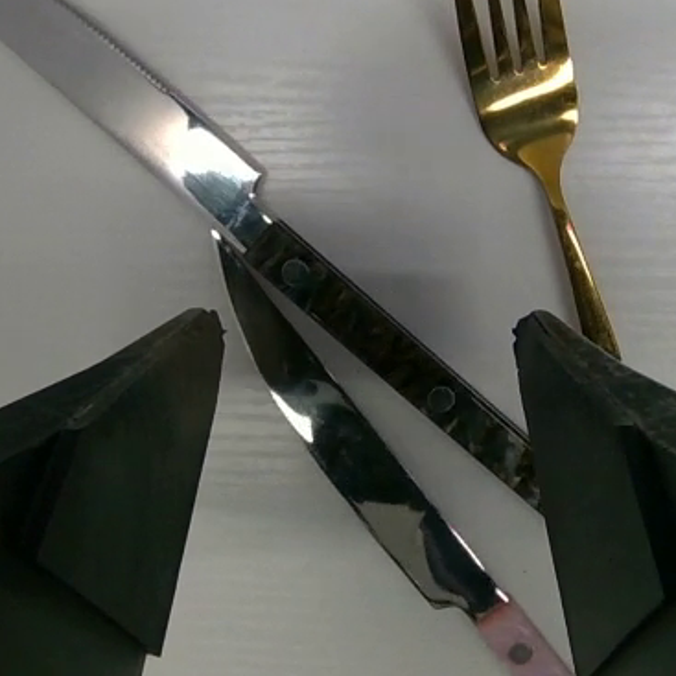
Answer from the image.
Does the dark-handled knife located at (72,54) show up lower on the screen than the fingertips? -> No.
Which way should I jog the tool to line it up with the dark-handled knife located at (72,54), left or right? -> Left.
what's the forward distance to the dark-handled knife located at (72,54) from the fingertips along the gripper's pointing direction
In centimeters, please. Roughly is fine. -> ~6 cm.
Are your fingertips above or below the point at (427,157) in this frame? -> Below.
